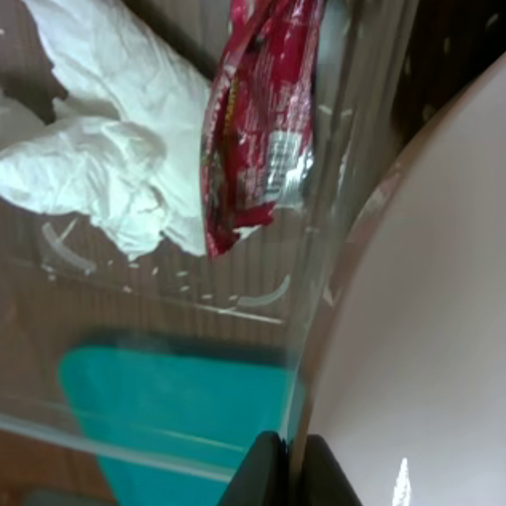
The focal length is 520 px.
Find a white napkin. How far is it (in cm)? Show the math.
Position in the image: (104, 165)
Edges: (57, 213), (155, 35)
Apparent size = √((155 - 57)² + (213 - 35)²) = 203 px
Actual size ≈ 8.3 cm
Distance from the camera = focal length · actual size / apparent size = 520 · 8.3 / 203 = 21.3 cm
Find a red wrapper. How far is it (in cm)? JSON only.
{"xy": [256, 131], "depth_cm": 19.6}
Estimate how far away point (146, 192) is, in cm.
23.6
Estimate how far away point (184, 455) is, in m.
0.258
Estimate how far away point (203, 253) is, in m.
0.270
